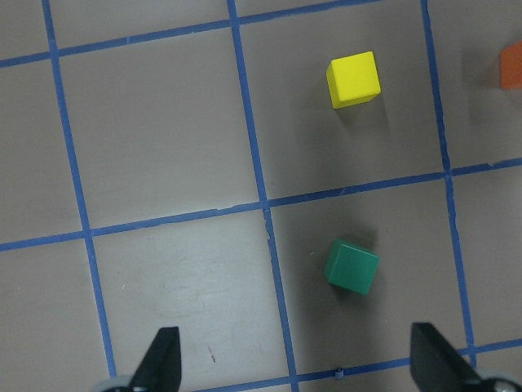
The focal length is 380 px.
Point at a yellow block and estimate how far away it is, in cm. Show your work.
Location: (352, 77)
Opposite edges: (329, 85), (377, 74)
Apparent span = √((377 - 329)² + (85 - 74)²) = 49 px
Physical span ≈ 5.7 cm
Depth = focal length × physical span / apparent span = 380 × 5.7 / 49 = 44.2 cm
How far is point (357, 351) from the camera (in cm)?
50.5
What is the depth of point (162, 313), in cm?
50.6
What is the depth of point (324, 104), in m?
0.49
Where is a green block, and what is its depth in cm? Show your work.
Location: (351, 269)
Opposite edges: (328, 258), (374, 274)
Apparent span = √((374 - 328)² + (274 - 258)²) = 49 px
Physical span ≈ 5.7 cm
Depth = focal length × physical span / apparent span = 380 × 5.7 / 49 = 44.2 cm
